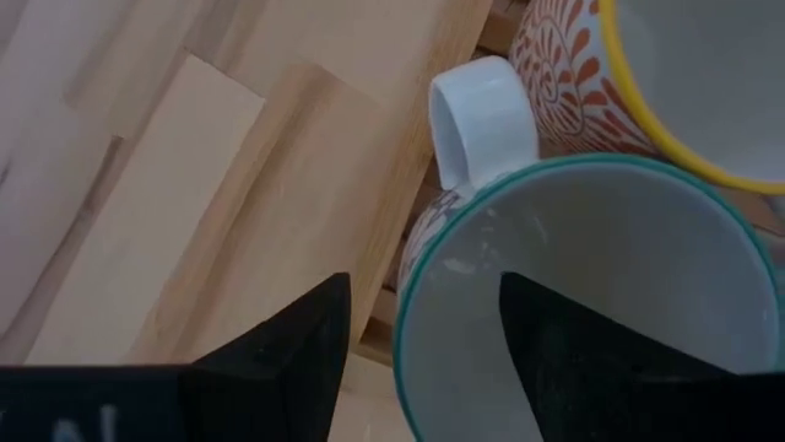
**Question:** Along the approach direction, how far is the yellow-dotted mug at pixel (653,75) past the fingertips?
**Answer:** 4 inches.

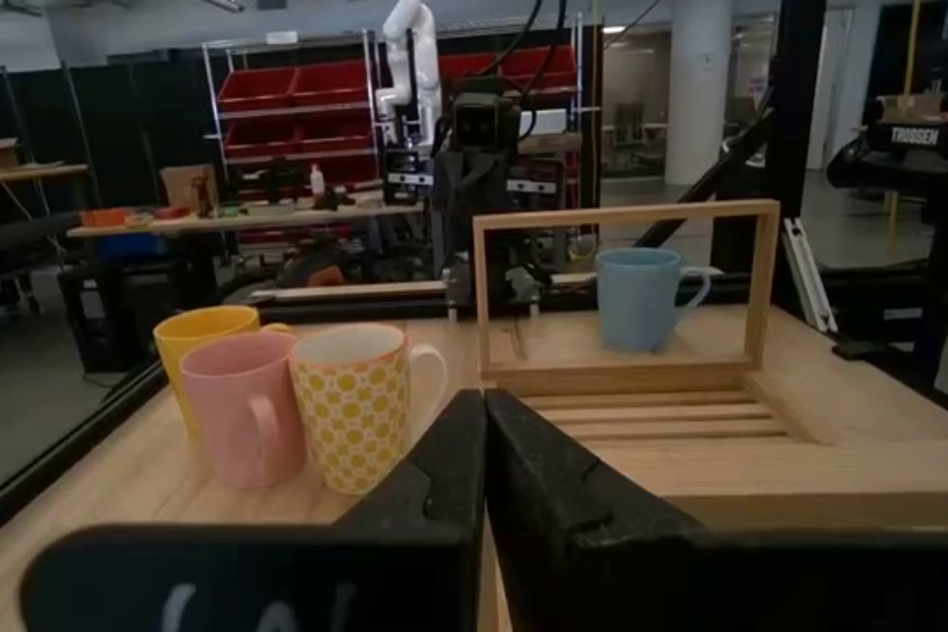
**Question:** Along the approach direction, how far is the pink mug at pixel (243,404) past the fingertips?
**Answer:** 10 inches.

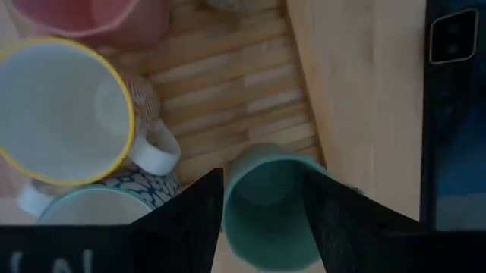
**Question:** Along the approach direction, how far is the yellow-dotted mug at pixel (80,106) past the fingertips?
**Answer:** 4 inches.

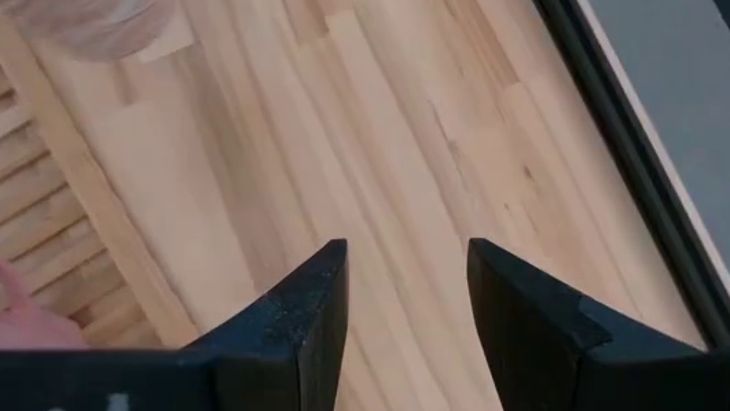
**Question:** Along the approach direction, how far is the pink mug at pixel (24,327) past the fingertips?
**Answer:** 4 inches.

